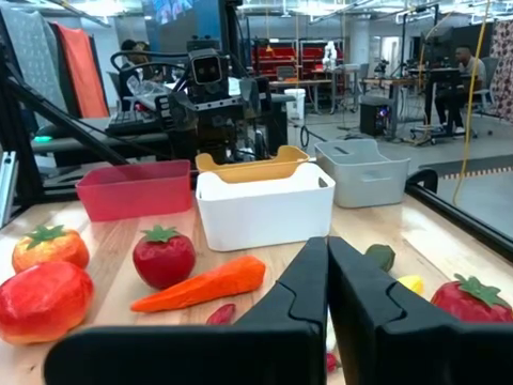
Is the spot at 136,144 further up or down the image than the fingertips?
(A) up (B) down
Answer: A
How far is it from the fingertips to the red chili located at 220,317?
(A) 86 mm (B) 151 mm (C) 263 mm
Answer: C
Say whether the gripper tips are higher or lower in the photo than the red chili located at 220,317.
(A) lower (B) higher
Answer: B
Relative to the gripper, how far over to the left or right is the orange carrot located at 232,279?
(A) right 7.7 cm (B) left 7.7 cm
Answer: B
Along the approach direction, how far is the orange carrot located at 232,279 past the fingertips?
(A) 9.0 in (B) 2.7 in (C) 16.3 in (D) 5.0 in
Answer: A
